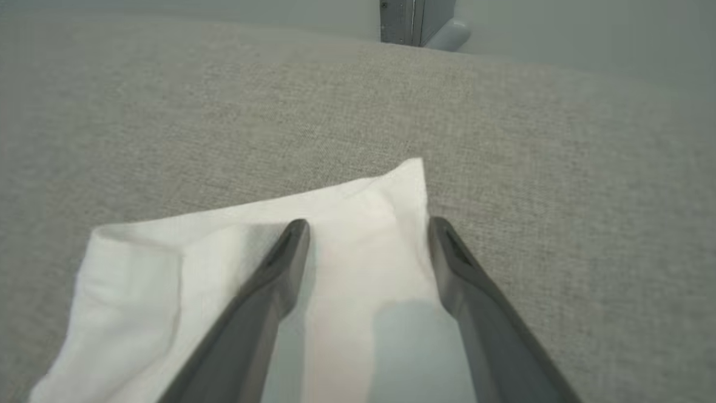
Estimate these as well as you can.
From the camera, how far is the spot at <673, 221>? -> 9.5 cm.
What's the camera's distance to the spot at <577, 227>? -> 9.8 cm.
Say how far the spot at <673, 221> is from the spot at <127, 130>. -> 21.6 cm.
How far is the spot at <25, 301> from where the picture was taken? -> 9.6 cm.
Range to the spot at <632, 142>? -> 11.6 cm.
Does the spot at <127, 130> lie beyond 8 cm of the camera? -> Yes.
